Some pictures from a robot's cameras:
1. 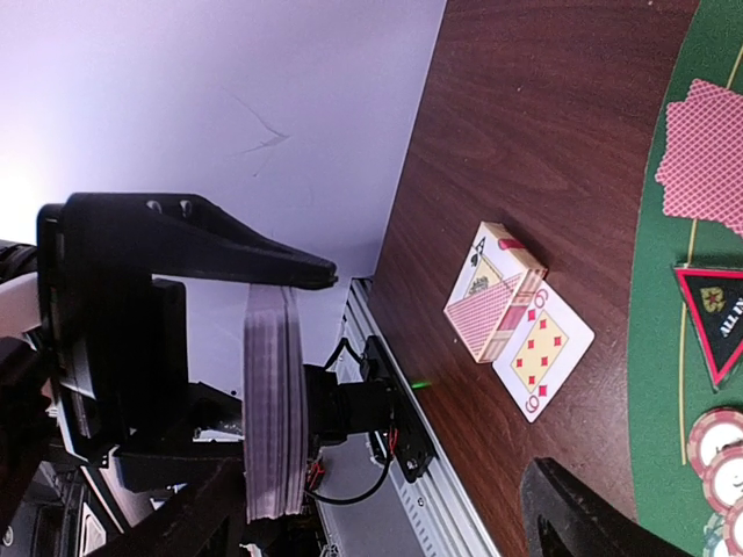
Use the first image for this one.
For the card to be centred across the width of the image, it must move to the left.
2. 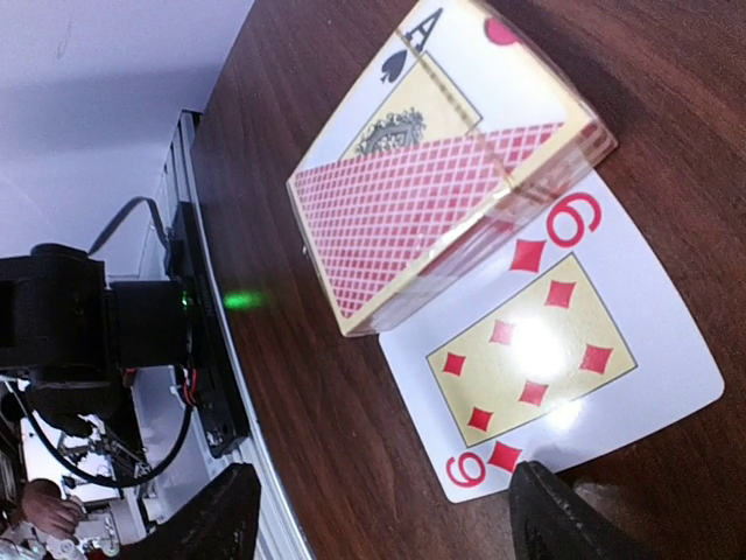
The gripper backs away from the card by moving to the left.
